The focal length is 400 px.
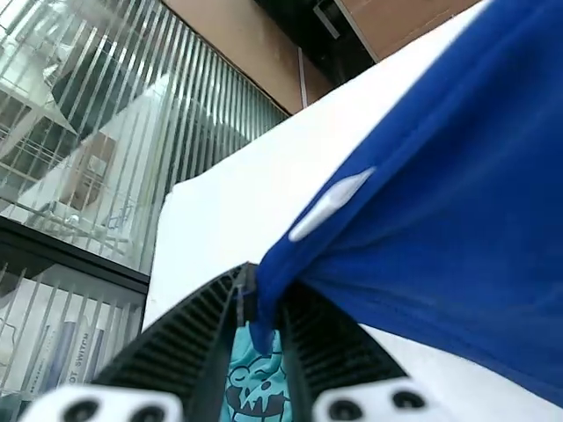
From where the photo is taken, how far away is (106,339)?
2.149ft

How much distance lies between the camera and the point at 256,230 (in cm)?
54.7

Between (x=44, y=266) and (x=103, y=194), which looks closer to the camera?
(x=44, y=266)

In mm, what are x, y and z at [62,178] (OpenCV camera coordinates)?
(-391, -60, 715)

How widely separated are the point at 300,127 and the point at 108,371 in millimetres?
539

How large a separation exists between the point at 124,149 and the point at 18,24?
1.008 ft

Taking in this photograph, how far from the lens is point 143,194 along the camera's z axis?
0.827m

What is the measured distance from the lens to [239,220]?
58.1 cm

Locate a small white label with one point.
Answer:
(330, 203)

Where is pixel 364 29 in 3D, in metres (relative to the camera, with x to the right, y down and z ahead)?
(0.337, -0.738, 1.610)

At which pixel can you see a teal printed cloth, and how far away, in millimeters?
(251, 391), 412 millimeters

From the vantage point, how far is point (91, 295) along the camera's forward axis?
0.639 metres

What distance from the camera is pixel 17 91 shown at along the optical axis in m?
0.716

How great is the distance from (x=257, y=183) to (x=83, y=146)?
401 mm

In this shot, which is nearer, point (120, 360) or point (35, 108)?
point (120, 360)

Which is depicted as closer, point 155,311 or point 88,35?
point 155,311

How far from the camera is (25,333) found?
57.2 centimetres

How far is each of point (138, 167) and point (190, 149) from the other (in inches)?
7.00

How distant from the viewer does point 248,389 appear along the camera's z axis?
42.1 centimetres
